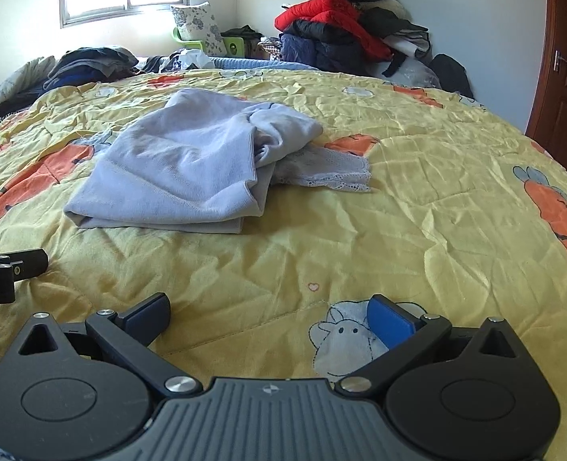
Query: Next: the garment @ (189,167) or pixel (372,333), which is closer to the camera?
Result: pixel (372,333)
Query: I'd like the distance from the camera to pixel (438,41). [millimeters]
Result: 1538 mm
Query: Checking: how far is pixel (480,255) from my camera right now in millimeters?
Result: 183 mm
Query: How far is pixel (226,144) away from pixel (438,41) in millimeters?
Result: 2125 mm
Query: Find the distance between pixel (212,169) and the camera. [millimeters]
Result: 203 mm
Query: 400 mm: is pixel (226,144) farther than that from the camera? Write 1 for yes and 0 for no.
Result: 0
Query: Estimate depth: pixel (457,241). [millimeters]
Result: 196 mm
